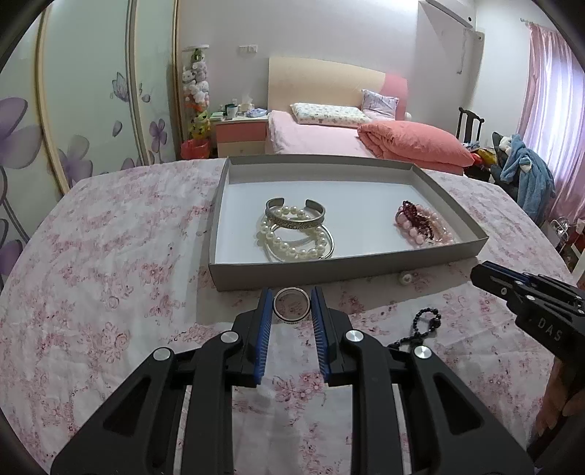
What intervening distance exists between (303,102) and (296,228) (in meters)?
2.084

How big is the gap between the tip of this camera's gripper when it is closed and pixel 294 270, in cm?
4.3

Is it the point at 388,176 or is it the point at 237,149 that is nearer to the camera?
the point at 388,176

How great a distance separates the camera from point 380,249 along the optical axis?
0.230m

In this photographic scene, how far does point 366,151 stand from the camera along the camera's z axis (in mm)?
1310

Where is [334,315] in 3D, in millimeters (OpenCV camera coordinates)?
(19, 34, 93)

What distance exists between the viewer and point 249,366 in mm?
66

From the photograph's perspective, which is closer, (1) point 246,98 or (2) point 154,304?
(2) point 154,304

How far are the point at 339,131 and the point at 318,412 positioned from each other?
1.751 metres

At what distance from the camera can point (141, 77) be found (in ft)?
3.107

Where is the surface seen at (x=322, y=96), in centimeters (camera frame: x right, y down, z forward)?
(29.7, -135.1, 185.1)

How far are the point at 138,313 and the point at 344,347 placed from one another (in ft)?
0.563

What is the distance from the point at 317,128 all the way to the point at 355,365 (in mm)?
1751

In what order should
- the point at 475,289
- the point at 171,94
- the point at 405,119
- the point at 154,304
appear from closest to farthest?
the point at 154,304 < the point at 475,289 < the point at 171,94 < the point at 405,119

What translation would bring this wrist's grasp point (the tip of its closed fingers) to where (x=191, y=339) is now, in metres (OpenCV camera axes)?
(-0.075, 0.042, 0.014)

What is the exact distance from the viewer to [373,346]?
69 millimetres

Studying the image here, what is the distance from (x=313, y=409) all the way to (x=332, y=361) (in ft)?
0.276

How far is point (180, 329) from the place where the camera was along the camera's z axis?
0.150m

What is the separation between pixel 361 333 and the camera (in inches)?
3.02

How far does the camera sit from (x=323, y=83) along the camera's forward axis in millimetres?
1765

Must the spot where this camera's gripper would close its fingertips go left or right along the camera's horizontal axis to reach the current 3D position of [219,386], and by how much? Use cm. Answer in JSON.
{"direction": "left", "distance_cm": 2.0}

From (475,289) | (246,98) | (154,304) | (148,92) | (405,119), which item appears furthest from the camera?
(405,119)

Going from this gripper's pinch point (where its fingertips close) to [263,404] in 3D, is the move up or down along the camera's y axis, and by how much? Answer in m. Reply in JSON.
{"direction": "down", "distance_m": 0.074}

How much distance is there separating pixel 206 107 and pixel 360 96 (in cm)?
149.6

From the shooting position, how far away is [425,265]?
20.8 cm

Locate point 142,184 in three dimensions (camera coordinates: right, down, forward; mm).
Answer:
(-249, -88, 308)

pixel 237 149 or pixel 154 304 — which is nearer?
pixel 154 304
